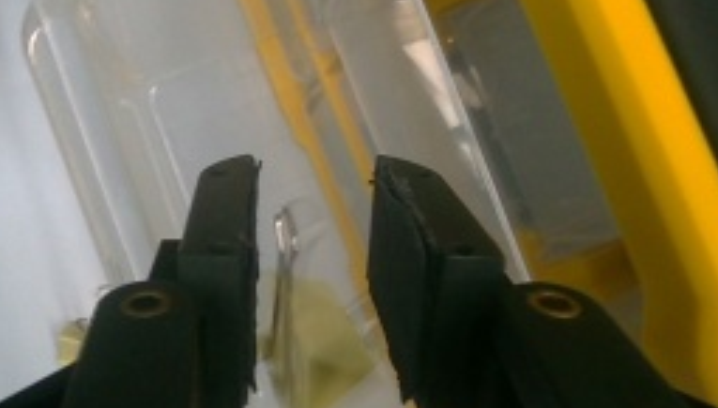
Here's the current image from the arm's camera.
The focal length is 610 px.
Farther one, the spot at pixel (592, 74) or the spot at pixel (522, 319)?
the spot at pixel (592, 74)

Depth estimate for the spot at pixel (682, 291), please. (Unit: meters)
about 0.117 meters

depth of the spot at pixel (128, 358)
(Unit: meters)
about 0.062 meters

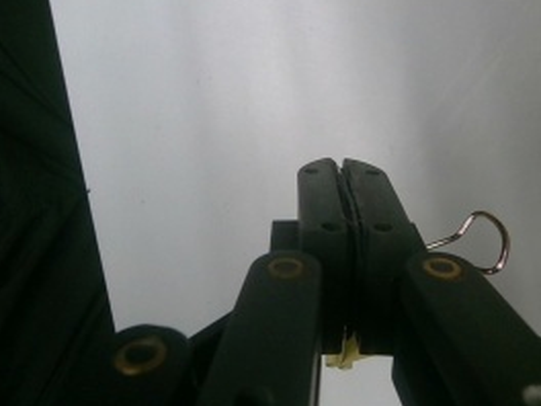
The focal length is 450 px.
Depth estimate for the small binder clip @ (482, 240), please. (Unit: meters)
about 0.189 meters

depth of the spot at pixel (238, 167)
(Unit: meters)
about 0.214 meters

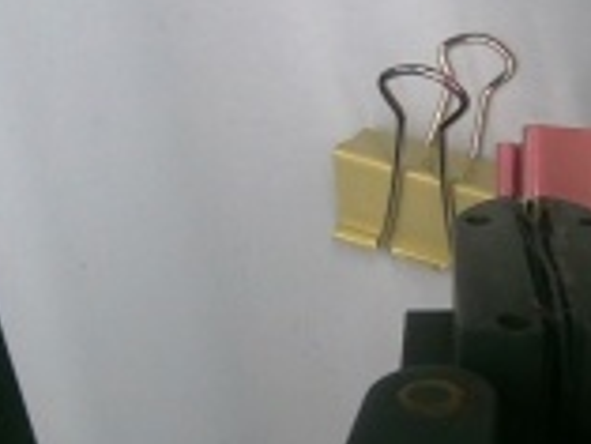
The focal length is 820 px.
Depth estimate for the pink binder clip @ (589, 174), please. (Unit: meters)
about 0.137 meters

depth of the spot at pixel (84, 190)
(Unit: meters)
about 0.228 meters

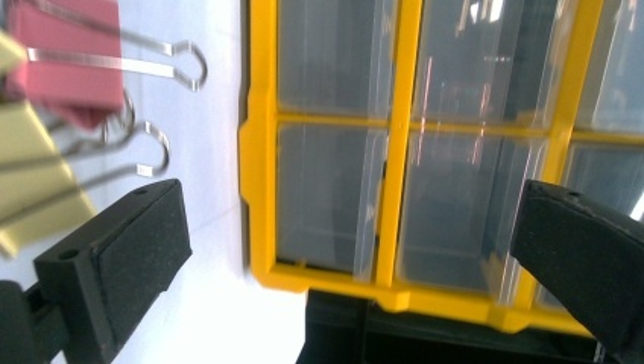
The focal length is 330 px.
Depth estimate for the spot at pixel (430, 140), please. (Unit: meters)
about 0.220 meters

depth of the pink clip @ (66, 64)
(Unit: meters)
about 0.095 meters

